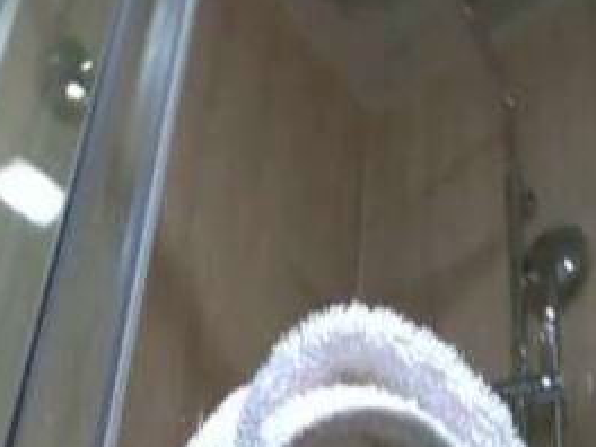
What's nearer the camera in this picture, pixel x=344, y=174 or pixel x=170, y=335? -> Pixel x=170, y=335.
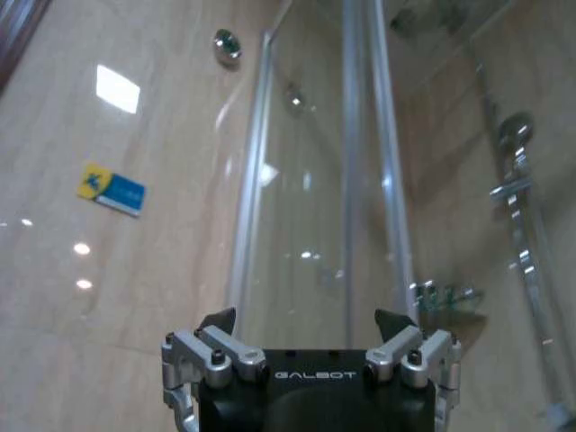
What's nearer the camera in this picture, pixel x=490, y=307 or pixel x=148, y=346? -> Pixel x=148, y=346.
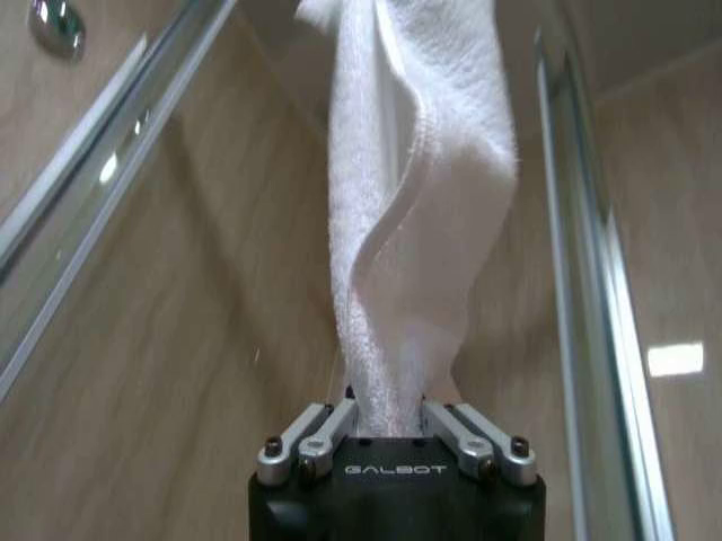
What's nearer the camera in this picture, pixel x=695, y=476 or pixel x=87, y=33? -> Pixel x=695, y=476.
